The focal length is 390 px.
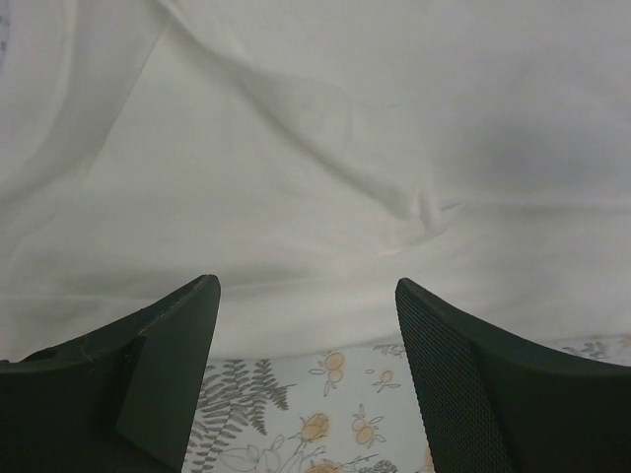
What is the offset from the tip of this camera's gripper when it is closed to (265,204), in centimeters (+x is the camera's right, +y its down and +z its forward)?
(-2.2, -3.8, 6.8)

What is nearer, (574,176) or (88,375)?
(88,375)

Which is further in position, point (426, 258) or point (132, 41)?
point (426, 258)

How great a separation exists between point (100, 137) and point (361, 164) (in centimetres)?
14.3

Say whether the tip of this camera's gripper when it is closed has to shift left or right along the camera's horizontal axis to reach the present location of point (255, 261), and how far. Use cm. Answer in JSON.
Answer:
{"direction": "left", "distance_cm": 2.8}

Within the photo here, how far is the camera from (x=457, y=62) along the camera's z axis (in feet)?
0.840

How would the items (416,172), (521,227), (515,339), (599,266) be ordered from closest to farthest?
(515,339) < (416,172) < (521,227) < (599,266)

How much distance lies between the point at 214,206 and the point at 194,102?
5.4 cm

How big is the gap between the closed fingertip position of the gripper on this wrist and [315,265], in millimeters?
83

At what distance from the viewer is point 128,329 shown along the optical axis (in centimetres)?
9.1

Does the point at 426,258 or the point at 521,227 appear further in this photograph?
the point at 521,227

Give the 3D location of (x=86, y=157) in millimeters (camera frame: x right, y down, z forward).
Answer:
(-106, -40, 183)

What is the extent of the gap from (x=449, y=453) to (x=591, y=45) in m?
0.347

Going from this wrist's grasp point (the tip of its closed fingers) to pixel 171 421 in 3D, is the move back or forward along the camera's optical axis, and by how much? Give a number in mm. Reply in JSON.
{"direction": "back", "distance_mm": 48}

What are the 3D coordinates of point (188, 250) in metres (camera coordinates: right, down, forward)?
(-0.063, 0.006, 0.205)

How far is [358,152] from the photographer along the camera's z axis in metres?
0.236

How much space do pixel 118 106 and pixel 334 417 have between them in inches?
8.62

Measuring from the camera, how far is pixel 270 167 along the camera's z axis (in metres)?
0.217

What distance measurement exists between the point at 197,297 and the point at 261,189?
0.104 m

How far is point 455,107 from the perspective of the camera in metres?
0.259

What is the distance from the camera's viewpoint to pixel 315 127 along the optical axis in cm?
22.4

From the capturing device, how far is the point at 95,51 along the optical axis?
180 mm

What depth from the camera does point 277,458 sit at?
0.776ft

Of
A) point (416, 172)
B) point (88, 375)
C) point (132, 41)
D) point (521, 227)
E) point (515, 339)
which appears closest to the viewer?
point (88, 375)

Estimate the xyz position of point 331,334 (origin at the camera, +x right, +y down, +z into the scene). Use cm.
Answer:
(1.5, 5.9, 24.1)

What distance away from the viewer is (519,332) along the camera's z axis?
0.302m

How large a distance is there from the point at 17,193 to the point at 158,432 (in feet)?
0.471
